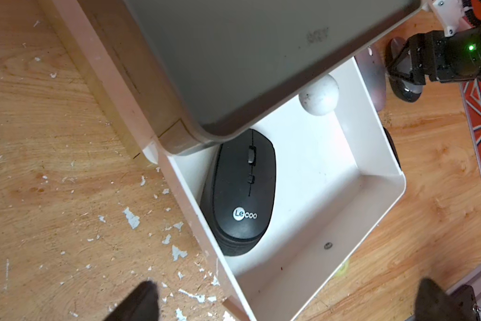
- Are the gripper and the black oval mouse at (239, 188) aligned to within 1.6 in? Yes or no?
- No.
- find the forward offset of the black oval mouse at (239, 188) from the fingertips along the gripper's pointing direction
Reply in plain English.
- The axial distance from the jaws to the black oval mouse at (239, 188) is 5.5 in.
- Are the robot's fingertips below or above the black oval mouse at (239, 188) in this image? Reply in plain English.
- The robot's fingertips appear below the black oval mouse at (239, 188) in the image.
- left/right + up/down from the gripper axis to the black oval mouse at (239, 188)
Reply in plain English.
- To line the gripper up with the black oval mouse at (239, 188) in its own frame, it should move 1.5 in left and 2.9 in down.
